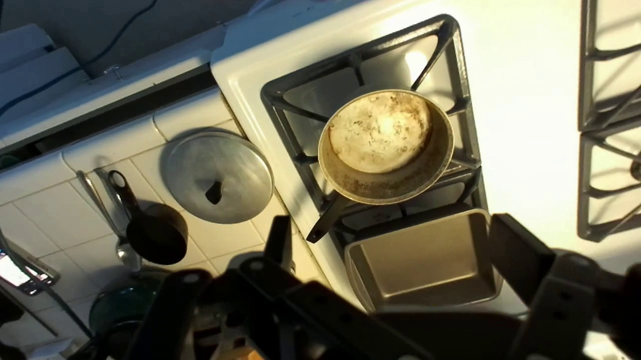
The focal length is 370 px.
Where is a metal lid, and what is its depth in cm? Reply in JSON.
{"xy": [225, 165], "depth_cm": 51.7}
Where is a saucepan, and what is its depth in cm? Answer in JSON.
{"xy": [384, 145], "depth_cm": 50.3}
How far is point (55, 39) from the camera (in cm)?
133.5
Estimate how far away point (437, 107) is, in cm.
41.1
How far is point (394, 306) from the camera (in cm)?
67.5
